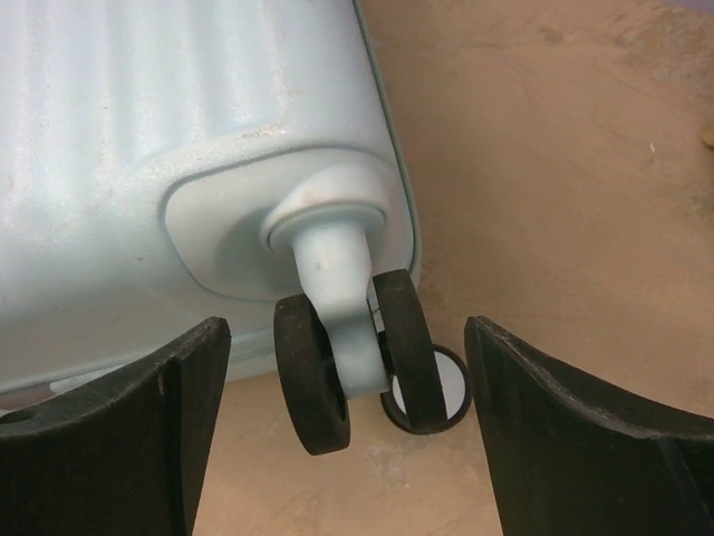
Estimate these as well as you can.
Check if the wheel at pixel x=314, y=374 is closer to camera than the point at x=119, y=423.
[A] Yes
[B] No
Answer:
[B]
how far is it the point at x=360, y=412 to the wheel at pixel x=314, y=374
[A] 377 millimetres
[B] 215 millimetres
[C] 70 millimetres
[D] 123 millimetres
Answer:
[B]
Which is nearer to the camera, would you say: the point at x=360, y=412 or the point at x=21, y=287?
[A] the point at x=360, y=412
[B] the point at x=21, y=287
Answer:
[B]
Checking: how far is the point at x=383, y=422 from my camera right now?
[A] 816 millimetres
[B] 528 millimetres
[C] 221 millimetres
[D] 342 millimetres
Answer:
[D]
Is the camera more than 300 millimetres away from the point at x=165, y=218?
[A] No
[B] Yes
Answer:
[A]
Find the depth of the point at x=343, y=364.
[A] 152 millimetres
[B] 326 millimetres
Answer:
[A]
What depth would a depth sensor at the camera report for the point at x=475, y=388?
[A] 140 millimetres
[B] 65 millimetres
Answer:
[A]
